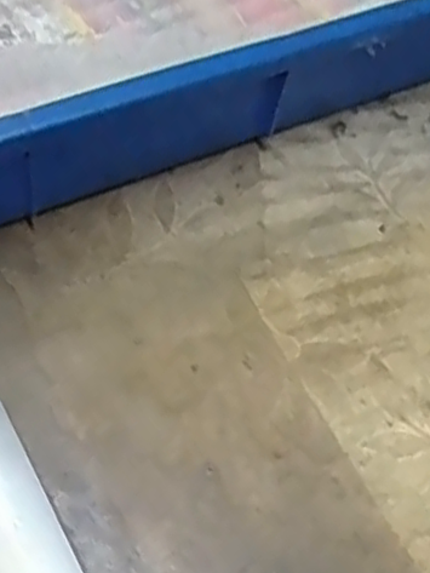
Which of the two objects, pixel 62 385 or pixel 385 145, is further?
pixel 385 145

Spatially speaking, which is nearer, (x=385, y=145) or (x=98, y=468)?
(x=98, y=468)

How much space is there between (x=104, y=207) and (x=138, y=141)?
1.77 inches

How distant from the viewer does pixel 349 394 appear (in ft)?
1.268

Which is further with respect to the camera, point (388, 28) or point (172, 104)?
point (388, 28)

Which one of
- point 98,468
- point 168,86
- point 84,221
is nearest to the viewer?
point 98,468

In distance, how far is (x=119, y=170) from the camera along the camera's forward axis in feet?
1.393

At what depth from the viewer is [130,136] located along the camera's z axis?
0.398 meters

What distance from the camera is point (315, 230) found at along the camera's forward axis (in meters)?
0.448

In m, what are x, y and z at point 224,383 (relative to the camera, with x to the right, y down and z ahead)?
(0.004, 0.047, 0.381)

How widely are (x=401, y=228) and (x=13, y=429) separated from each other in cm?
24.2

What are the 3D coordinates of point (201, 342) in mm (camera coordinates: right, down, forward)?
(-7, 28, 392)

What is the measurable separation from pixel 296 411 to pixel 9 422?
133mm

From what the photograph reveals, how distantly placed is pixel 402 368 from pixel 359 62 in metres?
0.176

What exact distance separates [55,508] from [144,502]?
3.8 cm

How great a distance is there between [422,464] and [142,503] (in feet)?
0.431

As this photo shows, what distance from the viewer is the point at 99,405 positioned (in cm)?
36.2

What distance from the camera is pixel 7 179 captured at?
14.73 inches

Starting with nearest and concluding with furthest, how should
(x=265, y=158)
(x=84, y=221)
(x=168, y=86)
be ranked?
(x=168, y=86) → (x=84, y=221) → (x=265, y=158)

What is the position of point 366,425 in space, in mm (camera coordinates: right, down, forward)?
(71, 66, 378)

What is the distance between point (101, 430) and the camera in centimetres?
35.4

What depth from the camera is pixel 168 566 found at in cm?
31.9

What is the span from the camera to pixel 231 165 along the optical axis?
46.6 centimetres
